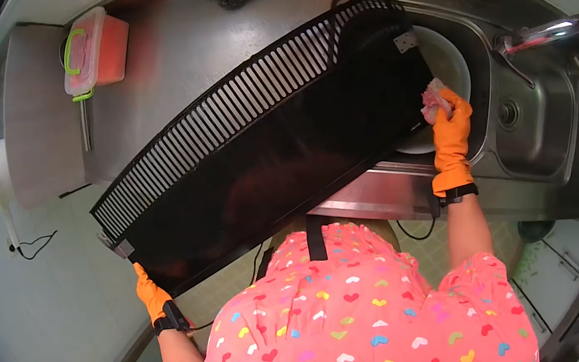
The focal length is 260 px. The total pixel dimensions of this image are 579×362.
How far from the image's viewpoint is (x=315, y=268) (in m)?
0.337

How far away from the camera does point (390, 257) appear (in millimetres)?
302

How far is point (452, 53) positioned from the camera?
1.506 ft

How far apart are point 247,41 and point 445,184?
1.567ft

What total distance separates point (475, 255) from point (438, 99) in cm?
29.7

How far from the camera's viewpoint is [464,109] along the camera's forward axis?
1.210ft

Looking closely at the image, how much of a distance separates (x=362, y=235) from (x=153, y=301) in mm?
501

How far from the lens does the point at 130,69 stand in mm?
555

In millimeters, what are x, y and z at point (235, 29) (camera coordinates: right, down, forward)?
(-125, -323, 473)

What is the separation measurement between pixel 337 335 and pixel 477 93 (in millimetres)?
587

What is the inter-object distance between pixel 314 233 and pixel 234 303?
0.257 metres

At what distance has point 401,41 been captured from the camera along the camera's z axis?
42.3 centimetres

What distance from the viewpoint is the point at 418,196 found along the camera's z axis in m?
0.555

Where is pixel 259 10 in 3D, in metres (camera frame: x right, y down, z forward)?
(-0.076, -0.361, 0.457)

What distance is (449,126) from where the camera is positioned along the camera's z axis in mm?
389

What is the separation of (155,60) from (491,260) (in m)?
0.794

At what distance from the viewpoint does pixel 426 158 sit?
0.497 metres

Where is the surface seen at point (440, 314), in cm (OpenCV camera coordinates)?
(13.9, 13.0, 18.7)
